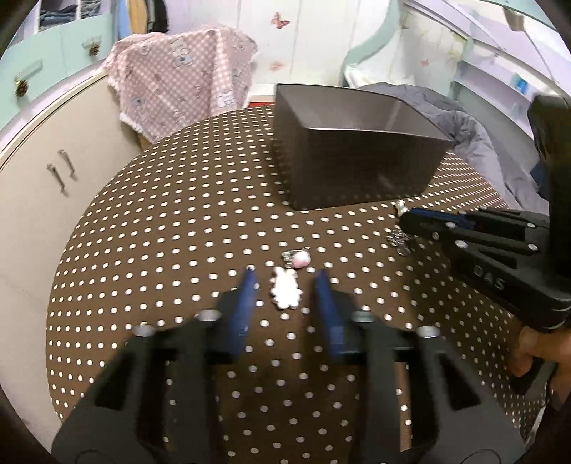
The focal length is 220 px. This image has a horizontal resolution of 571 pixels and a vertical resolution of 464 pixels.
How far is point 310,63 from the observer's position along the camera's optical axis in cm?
126.0

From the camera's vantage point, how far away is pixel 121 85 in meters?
0.56

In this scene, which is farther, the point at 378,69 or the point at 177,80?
the point at 378,69

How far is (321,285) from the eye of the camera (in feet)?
0.35

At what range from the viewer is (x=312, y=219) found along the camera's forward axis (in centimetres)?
15.9

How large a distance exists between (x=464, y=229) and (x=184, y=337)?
15.0 centimetres

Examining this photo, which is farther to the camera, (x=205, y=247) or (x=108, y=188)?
(x=108, y=188)

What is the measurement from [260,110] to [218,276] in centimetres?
23.9

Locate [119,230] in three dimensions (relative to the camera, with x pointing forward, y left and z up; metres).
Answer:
(0.135, 0.129, -0.007)

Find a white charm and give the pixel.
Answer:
(284, 291)

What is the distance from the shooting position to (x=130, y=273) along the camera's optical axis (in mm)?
116

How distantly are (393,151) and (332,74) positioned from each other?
1.60m

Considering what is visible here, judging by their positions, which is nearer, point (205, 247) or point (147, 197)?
point (205, 247)

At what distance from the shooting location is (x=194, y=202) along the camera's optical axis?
0.16 metres

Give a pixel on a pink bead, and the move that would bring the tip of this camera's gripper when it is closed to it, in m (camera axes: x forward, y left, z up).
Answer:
(301, 259), offset (0.002, -0.009, 0.012)

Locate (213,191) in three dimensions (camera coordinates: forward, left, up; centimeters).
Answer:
(16.8, 5.8, 2.3)

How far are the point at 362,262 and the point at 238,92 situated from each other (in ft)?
3.81

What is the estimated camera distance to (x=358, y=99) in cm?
18.9

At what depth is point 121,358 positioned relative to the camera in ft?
0.15
